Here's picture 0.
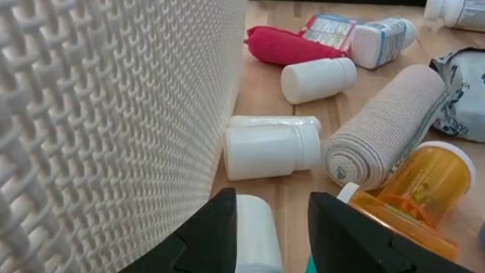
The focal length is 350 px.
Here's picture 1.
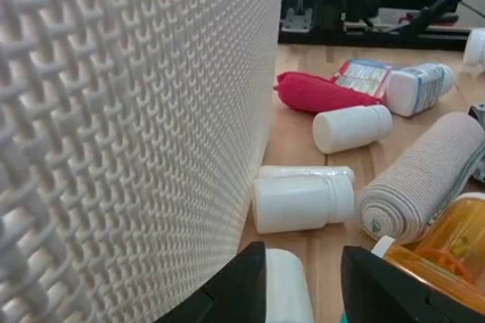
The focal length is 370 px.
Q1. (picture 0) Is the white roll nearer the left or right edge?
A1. right

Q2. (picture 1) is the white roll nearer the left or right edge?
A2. right

